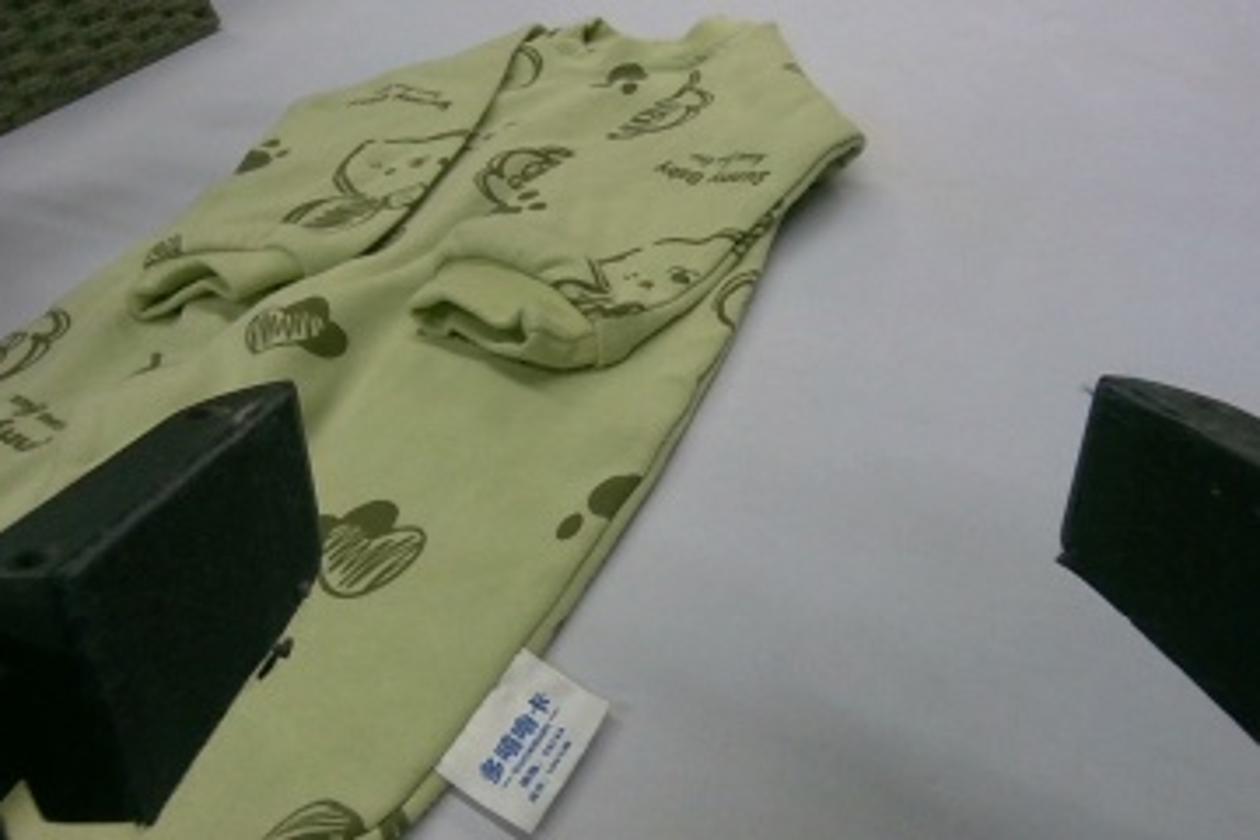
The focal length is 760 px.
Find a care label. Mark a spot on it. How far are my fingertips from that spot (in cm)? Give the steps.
Where the fingertips would meet: pixel (696, 464), depth ≈ 11.2 cm
Care label: pixel (519, 743), depth ≈ 13.4 cm
Ahead = object depth - fingertip depth = 13.4 - 11.2 = 2.2 cm
Right of the fingertips ≈ -2.9 cm
Down from the fingertips ≈ 5.1 cm
Straight-line distance = √(ahead² + right² + down²) = √(2.2² + (-2.9)² + 5.1²) = 6.3 cm
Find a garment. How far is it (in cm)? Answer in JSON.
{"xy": [470, 253], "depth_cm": 22.4}
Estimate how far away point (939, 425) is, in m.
0.173
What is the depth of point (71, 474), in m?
0.190
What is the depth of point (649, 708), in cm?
13.7
